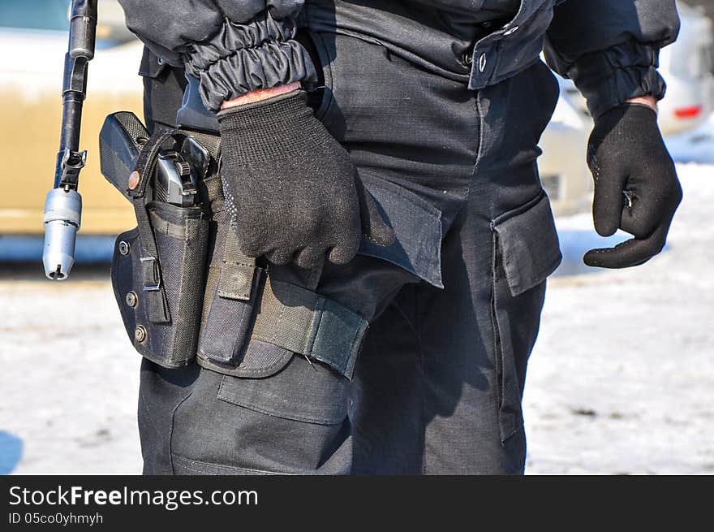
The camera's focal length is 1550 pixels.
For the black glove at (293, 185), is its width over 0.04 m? yes
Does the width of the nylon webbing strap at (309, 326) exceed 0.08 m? no
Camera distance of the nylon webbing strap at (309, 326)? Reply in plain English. 1.24 m, roughly.
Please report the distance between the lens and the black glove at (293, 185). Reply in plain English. Close to 1.17 m.
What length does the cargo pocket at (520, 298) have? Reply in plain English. Maybe 0.22 m.
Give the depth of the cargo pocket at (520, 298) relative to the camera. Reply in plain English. It's about 1.42 m away.
